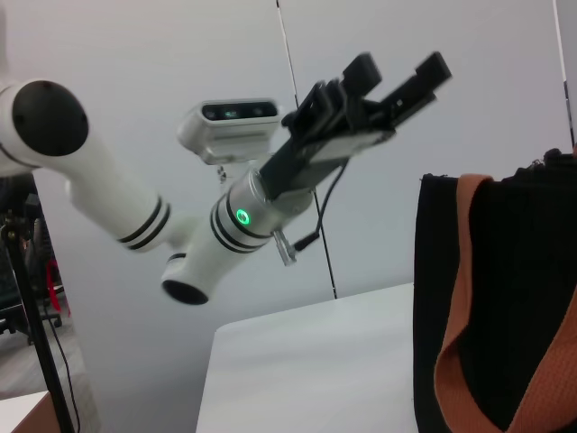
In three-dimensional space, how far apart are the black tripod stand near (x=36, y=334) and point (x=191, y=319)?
Approx. 91.4 cm.
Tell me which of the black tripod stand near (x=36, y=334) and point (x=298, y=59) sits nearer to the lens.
Point (x=298, y=59).
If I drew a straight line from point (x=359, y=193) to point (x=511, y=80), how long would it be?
Approx. 29.2 cm.
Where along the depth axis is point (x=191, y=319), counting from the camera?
Approx. 85.1 cm.
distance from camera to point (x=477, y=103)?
Approx. 84.9 cm.
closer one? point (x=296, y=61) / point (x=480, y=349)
Point (x=480, y=349).
